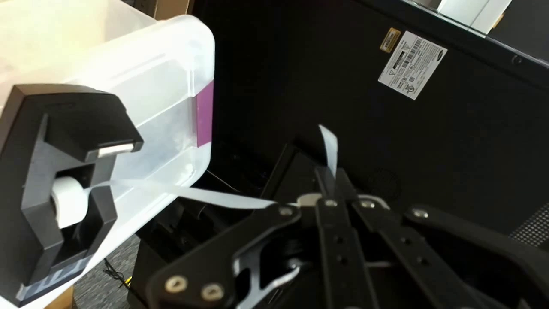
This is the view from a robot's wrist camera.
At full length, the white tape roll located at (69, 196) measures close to 35 millimetres.
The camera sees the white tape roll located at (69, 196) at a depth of 221 millimetres.
